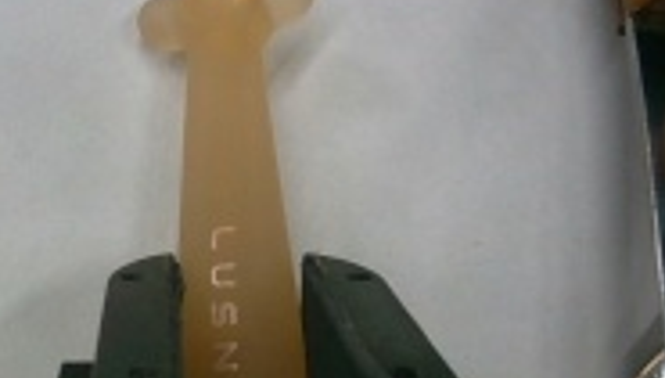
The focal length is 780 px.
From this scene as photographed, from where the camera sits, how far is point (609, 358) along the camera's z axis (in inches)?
4.89

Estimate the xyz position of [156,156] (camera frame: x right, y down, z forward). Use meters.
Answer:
(-0.027, -0.005, 0.120)

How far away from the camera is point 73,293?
0.357 ft

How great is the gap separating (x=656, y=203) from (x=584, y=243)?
1.5 cm

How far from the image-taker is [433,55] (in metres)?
0.138

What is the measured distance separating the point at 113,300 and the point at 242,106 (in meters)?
0.031

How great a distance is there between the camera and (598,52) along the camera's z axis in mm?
145

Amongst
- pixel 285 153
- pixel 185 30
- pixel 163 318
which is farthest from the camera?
pixel 285 153

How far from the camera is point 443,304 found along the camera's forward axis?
0.122 metres

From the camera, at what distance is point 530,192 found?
132mm

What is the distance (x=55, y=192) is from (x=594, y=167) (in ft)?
0.281

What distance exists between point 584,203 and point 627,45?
2.5 centimetres

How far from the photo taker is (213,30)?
0.336ft

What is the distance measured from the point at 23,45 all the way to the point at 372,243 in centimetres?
6.4

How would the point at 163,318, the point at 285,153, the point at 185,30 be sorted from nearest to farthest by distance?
the point at 163,318 < the point at 185,30 < the point at 285,153

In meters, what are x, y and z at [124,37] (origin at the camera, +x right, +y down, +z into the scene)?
(-0.034, -0.025, 0.126)

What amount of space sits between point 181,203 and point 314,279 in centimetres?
1.9

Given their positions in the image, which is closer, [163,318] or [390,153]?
[163,318]

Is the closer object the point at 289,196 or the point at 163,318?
the point at 163,318

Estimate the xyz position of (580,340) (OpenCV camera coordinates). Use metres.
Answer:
(0.036, 0.023, 0.124)

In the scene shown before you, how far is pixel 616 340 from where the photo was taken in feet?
0.412

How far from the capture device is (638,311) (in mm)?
128
